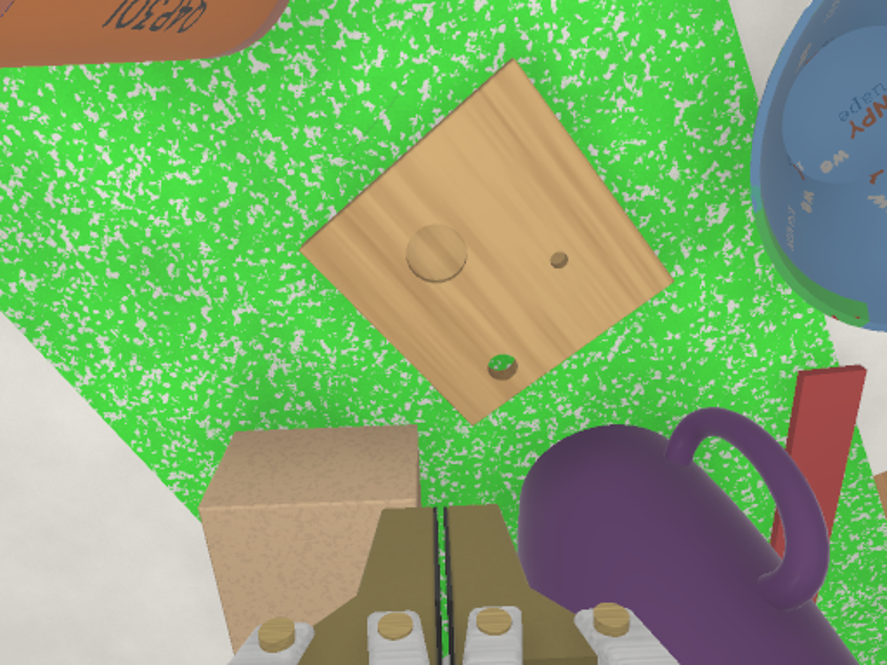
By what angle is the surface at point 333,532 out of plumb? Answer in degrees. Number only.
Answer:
90
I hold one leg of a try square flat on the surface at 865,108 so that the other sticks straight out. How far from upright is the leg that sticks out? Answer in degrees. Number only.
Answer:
0
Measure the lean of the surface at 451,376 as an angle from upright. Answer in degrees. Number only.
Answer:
90
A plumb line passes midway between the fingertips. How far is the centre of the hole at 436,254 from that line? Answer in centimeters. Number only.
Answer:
2
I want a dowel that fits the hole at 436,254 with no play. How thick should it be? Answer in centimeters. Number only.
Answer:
2
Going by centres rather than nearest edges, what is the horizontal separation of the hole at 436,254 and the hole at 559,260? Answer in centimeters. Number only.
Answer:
4
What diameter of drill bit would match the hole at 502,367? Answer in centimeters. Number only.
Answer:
1
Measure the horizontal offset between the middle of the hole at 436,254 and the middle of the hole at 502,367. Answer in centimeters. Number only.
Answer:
5
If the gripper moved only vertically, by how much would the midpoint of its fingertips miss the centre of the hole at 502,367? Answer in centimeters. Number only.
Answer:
3
